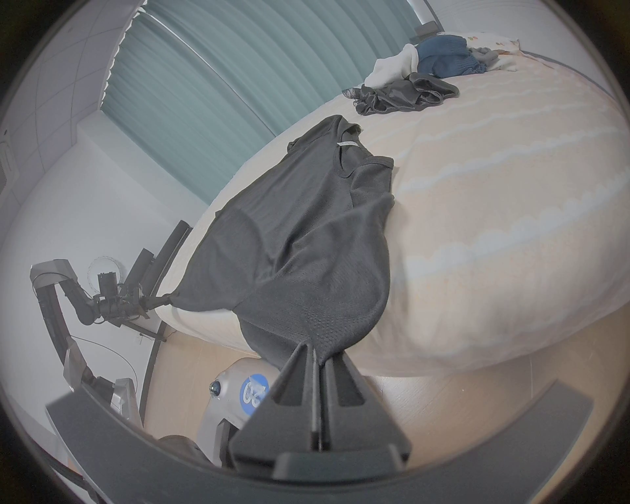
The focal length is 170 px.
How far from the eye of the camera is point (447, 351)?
0.092 metres

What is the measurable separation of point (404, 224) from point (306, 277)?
89 millimetres

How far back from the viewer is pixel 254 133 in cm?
150.2

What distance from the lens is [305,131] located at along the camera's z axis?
60.8 cm

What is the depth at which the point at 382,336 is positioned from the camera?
0.364 feet

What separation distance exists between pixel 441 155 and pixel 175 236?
274.8 centimetres

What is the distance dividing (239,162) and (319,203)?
6.939 ft

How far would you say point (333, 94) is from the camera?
1136 mm

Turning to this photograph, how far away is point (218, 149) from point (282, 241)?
217.5 cm

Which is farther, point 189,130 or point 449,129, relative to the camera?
point 189,130

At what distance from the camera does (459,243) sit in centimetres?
8.9

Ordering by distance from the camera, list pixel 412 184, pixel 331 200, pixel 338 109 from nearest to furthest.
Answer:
pixel 412 184, pixel 331 200, pixel 338 109

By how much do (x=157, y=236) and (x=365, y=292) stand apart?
274.5cm

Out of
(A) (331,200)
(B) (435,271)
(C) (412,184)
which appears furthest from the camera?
(A) (331,200)

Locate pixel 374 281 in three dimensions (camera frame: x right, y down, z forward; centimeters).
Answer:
(3.8, 1.9, 10.4)

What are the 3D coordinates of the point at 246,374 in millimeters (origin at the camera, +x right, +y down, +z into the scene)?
(-162, 294, 340)

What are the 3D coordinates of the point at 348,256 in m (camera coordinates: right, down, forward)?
(0.026, 0.003, 0.126)

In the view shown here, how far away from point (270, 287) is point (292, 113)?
1753 millimetres

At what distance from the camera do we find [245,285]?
205mm

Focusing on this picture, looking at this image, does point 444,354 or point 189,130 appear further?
point 189,130

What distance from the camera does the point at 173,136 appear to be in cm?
146.5

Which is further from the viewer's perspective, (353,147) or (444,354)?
(353,147)

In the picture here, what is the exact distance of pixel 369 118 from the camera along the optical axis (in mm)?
307
